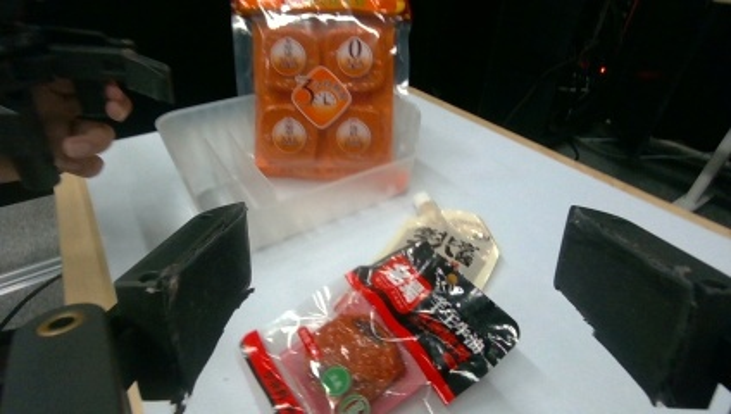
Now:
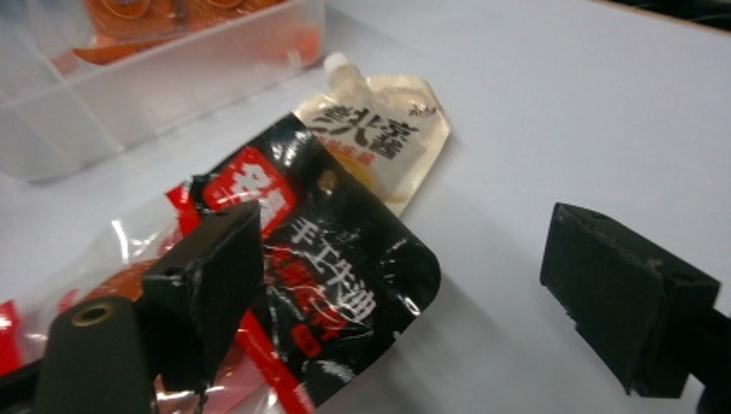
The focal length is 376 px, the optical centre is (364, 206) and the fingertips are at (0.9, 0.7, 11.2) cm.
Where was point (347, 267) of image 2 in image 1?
[465, 326]
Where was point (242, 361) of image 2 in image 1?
[414, 369]
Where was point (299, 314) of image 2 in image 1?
[443, 348]
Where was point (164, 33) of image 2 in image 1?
[305, 163]
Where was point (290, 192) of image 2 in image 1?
[426, 282]
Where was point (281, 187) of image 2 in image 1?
[419, 279]
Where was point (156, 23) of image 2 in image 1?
[303, 157]
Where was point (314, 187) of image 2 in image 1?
[441, 281]
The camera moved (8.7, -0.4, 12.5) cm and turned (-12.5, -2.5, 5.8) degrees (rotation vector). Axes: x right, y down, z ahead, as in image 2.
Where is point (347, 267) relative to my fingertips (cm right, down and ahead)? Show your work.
In image 1: (465, 326)
Lens distortion: small
Corrected for the turn = (465, 326) rotated by (12.5, 2.5, -5.8) degrees = (486, 230)
Disparity in x = 486 − 347 = 139 px
Pixels from centre = 486 − 364 = 122 px
Depth = (focal length × move right − pixels from centre × move ahead) ÷ disparity = (376 × 8.7 − 122 × 12.5) ÷ 139 = (3271.2 − 1525) ÷ 139 = 1746.2 ÷ 139 = 12.6 cm
Right of the camera = (x − centre x) × depth ÷ focal length = (347 − 364) × 12.6 ÷ 376 = -0.6 cm
Down from the camera = (y − centre y) × depth ÷ focal length = (267 − 206) × 12.6 ÷ 376 = 2.0 cm
From the fingertips = (right, down, depth) − fingertips = (-0.6, 2.0, 12.6) − (0.9, 0.7, 11.2) = (-1.5, 1.3, 1.4) cm
Is that point where the fingertips would close? maybe
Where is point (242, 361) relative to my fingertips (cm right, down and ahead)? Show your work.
In image 1: (414, 369)
Lens distortion: small
Corrected for the turn = (414, 369) rotated by (12.5, 2.5, -5.8) degrees = (438, 273)
Disparity in x = 438 − 242 = 196 px
Pixels from centre = 438 − 364 = 74 px
Depth = (focal length × move right − pixels from centre × move ahead) ÷ disparity = (376 × 8.7 − 74 × 12.5) ÷ 196 = (3271.2 − 925) ÷ 196 = 2346.2 ÷ 196 = 12.0 cm
Right of the camera = (x − centre x) × depth ÷ focal length = (242 − 364) × 12.0 ÷ 376 = -3.9 cm
Down from the camera = (y − centre y) × depth ÷ focal length = (361 − 206) × 12.0 ÷ 376 = 4.9 cm
From the fingertips = (right, down, depth) − fingertips = (-3.9, 4.9, 12.0) − (0.9, 0.7, 11.2) = (-4.8, 4.2, 0.8) cm
Is that point where the fingertips would close? no
